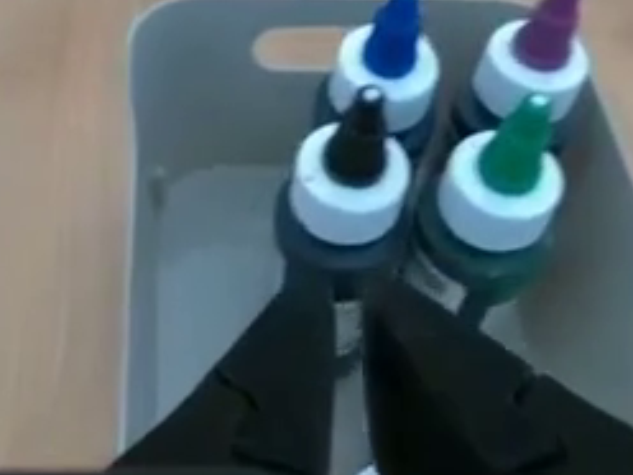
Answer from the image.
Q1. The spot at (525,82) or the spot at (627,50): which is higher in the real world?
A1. The spot at (525,82) is higher.

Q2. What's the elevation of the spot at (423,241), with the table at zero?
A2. Its height is 74 millimetres.

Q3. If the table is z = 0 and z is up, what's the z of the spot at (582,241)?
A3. Its height is 49 millimetres.

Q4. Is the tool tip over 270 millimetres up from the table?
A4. no

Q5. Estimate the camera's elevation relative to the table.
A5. The camera is at 254 millimetres.

